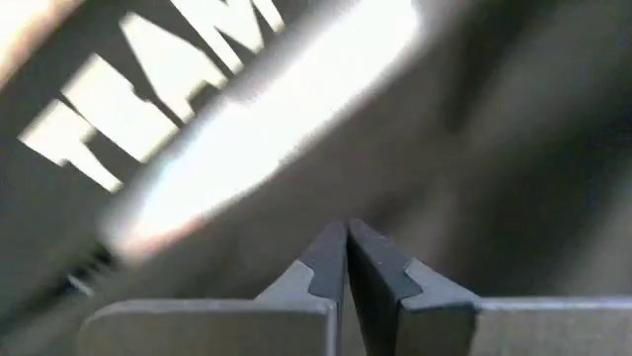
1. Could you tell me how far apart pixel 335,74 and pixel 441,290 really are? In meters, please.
0.170 metres.
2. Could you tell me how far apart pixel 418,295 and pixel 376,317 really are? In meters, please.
0.018 metres.
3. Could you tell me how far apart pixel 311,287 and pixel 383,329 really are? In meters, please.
0.020 metres.
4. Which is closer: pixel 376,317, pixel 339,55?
Pixel 376,317.
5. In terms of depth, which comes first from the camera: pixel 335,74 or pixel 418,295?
Pixel 418,295.
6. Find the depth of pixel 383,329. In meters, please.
0.068 metres.
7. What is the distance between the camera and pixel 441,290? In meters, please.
0.060 metres.
